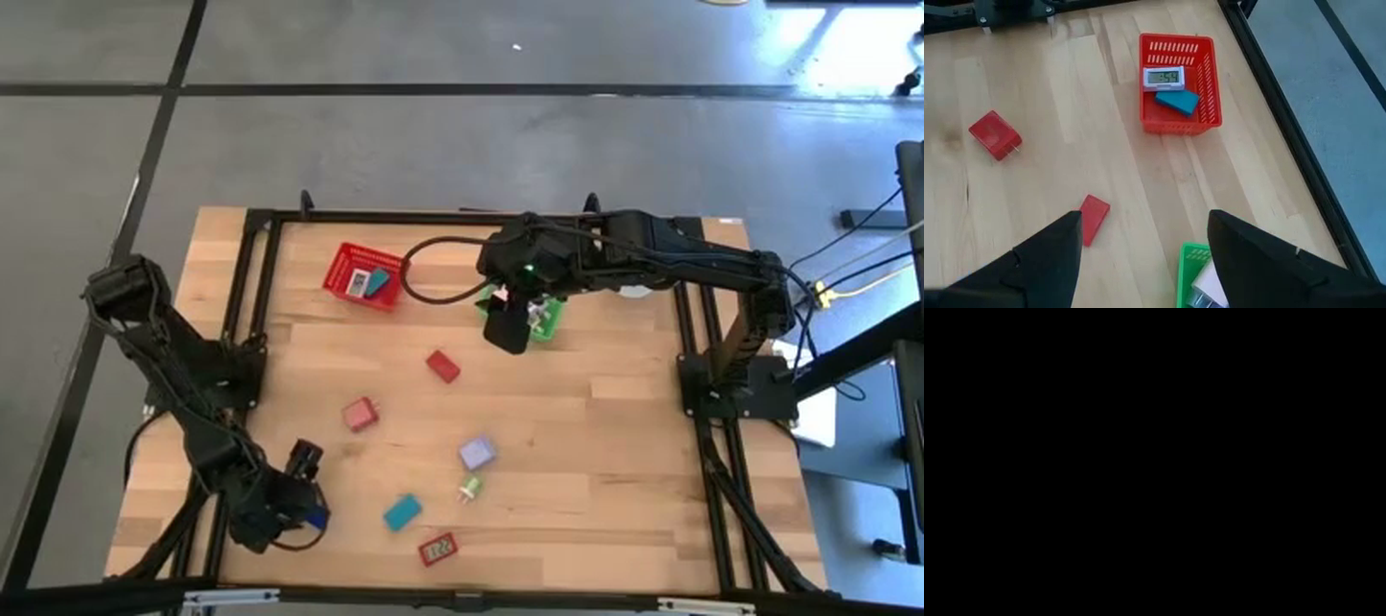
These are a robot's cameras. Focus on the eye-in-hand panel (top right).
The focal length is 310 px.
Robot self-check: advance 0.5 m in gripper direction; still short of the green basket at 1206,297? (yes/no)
no
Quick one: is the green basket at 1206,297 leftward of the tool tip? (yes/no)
no
